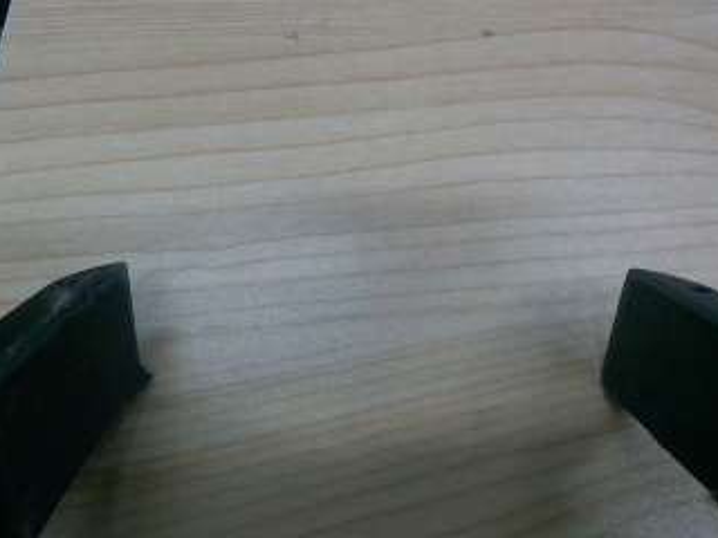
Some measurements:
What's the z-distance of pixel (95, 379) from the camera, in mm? 70
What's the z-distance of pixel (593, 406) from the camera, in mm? 98
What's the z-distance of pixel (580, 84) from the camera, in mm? 133
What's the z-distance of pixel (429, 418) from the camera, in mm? 95
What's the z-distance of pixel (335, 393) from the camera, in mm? 95
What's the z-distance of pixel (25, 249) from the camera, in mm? 102
